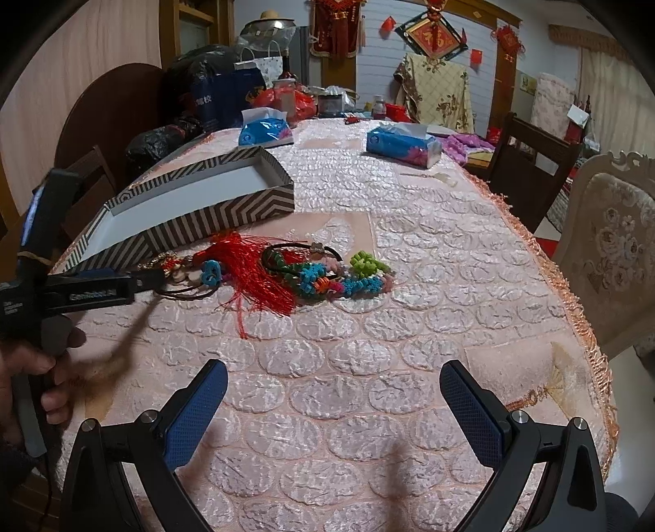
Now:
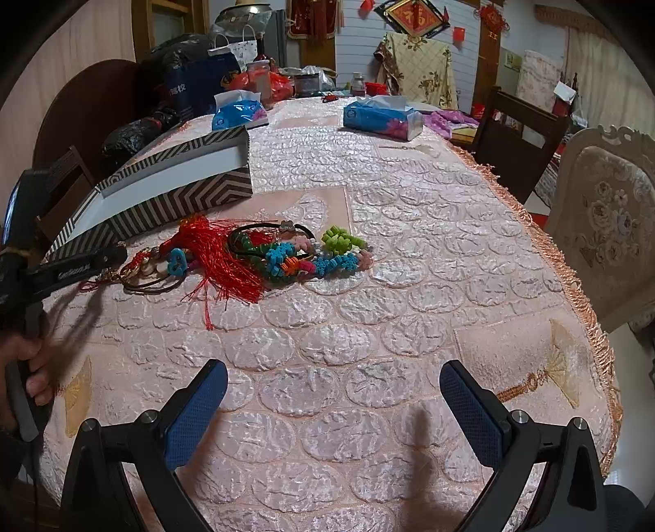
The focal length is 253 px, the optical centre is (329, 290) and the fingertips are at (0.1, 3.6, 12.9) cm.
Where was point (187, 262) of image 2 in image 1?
[221, 274]
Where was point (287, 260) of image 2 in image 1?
[319, 279]
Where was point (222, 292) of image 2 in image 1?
[255, 305]
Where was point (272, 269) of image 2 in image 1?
[305, 287]
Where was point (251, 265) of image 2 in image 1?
[284, 281]
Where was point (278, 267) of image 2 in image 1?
[311, 285]
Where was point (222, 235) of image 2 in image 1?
[255, 251]
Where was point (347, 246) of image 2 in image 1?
[373, 270]
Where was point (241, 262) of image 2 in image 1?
[274, 279]
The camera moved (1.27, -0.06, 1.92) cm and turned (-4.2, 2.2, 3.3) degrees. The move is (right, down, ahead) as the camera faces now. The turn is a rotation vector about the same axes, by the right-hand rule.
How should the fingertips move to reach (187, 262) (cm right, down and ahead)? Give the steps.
Same point in image 1: (221, 274)
Lens distortion: too large to triangulate
Depth by eye ≈ 18.3 cm
Right of the camera ≈ -11.6 cm
Down from the camera ≈ -2.3 cm
Offset = (right, down, depth) - fingertips = (-11.6, -2.3, 18.3) - (0.1, 3.6, 12.9) = (-11.7, -5.9, 5.4) cm
Would the fingertips close on that exact spot? no
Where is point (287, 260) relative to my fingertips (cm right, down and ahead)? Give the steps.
Same point in image 1: (319, 279)
Lens distortion: small
Corrected for the turn = (319, 279) rotated by (4.2, -2.2, -3.3) degrees = (308, 261)
Disparity in x = 308 - 287 = 21 px
Pixels from centre = 308 - 329 = -21 px
Depth = (focal length · move right - pixels from centre · move ahead) / disparity = (253 · 1.27 - (-21) · 1.92) / 21 = (321.31 - (-40.32)) / 21 = 361.63 / 21 = 17.2 cm
Right of the camera = (x - centre x) · depth / focal length = (287 - 329) · 17.2 / 253 = -2.9 cm
Down from the camera = (y - centre y) · depth / focal length = (260 - 290) · 17.2 / 253 = -2.0 cm
Offset = (right, down, depth) - fingertips = (-2.9, -2.0, 17.2) - (0.1, 3.6, 12.9) = (-3.0, -5.6, 4.3) cm
Would the fingertips close on that exact spot? no
